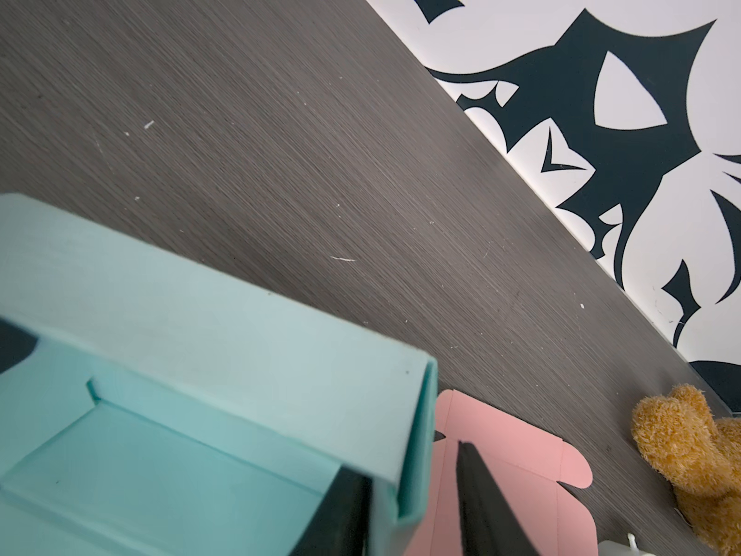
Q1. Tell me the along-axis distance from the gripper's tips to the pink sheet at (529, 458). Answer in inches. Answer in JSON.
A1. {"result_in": 5.6}

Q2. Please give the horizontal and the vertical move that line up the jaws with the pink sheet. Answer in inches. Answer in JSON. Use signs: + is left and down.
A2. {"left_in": -4.7, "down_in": 8.0}

